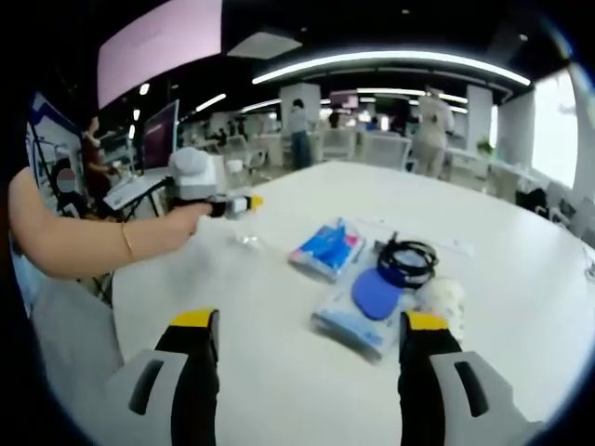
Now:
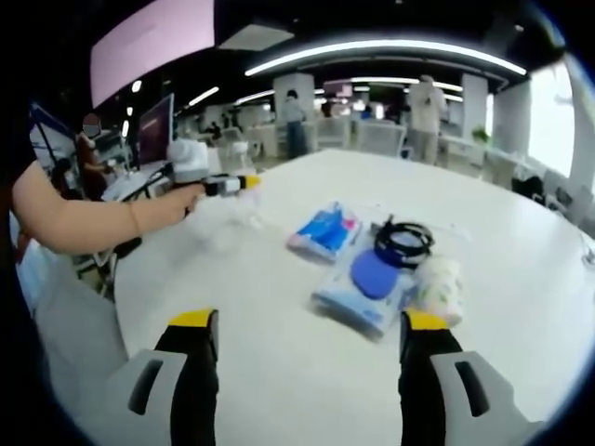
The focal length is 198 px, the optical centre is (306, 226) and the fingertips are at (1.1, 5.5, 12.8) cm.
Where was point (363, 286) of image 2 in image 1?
[364, 307]
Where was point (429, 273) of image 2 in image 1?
[431, 296]
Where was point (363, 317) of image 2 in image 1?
[363, 339]
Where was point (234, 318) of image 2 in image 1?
[233, 333]
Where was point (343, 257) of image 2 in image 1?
[345, 276]
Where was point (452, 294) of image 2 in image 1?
[454, 318]
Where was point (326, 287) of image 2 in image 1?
[327, 307]
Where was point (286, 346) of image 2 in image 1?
[285, 364]
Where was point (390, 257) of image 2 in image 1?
[393, 277]
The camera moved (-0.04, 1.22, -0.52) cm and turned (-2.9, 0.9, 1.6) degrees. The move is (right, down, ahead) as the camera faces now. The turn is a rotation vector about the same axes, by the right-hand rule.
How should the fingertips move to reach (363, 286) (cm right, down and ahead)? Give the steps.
Same point in image 1: (364, 307)
Lens distortion: small
Without the rotation = (364, 307) rotated by (2.9, -0.9, -1.6) degrees = (362, 294)
Shift in y = 294 − 286 = 8 px, too small to triangulate
Depth ≈ 25.4 cm
Right of the camera ≈ 7.7 cm
Down from the camera ≈ 8.3 cm
Offset = (right, down, depth) − fingertips = (7.7, 8.3, 25.4) − (1.1, 5.5, 12.8) = (6.6, 2.8, 12.6) cm
Between the fingers? no
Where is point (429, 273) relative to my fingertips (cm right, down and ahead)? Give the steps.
Same point in image 1: (431, 296)
Lens distortion: too large to triangulate
Depth ≈ 20.6 cm
Right of the camera ≈ 15.1 cm
Down from the camera ≈ 5.9 cm
Offset = (right, down, depth) − fingertips = (15.1, 5.9, 20.6) − (1.1, 5.5, 12.8) = (14.0, 0.4, 7.8) cm
Between the fingers? no
